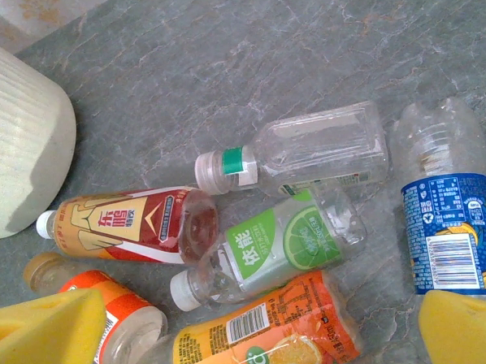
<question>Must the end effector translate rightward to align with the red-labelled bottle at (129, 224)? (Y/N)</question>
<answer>N.</answer>
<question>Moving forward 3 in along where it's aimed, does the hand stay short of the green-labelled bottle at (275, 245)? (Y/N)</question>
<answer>Y.</answer>
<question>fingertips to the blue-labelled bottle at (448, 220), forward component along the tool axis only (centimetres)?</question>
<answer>10.3 cm.</answer>
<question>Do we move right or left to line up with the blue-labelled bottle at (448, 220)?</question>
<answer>Right.</answer>
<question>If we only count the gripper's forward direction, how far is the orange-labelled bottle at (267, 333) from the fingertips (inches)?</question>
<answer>3.1 in.</answer>
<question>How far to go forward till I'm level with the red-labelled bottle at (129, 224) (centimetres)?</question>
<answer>15.4 cm.</answer>
